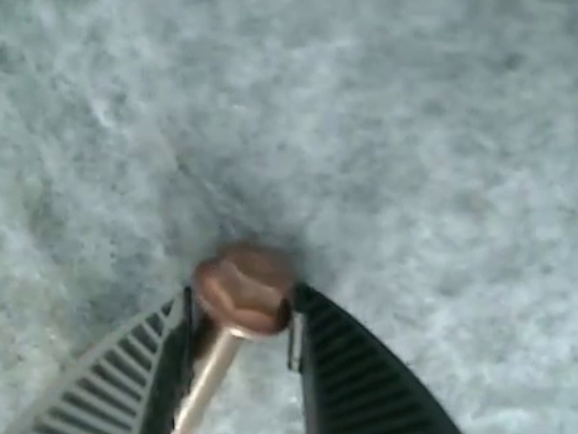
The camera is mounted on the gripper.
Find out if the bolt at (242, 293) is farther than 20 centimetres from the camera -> no
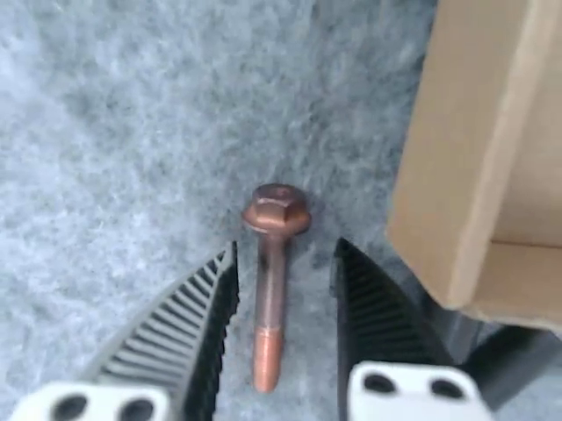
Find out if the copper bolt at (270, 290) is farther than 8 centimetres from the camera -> yes
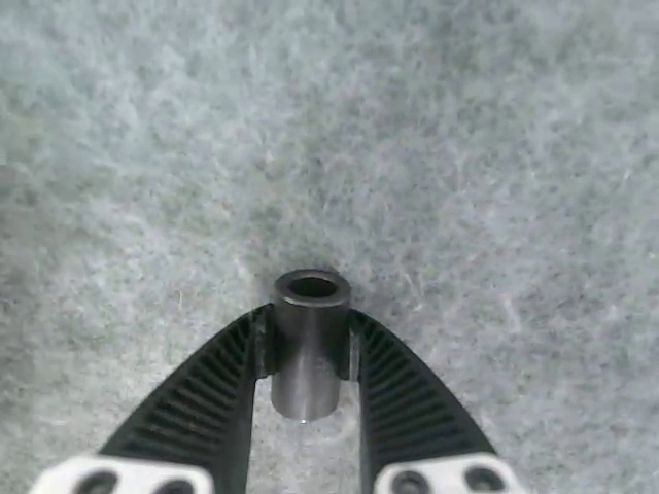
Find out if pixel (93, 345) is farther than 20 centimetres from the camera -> no
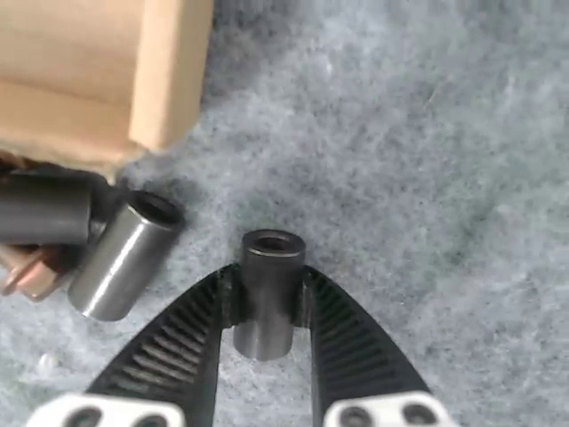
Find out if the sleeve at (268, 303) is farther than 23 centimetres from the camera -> no
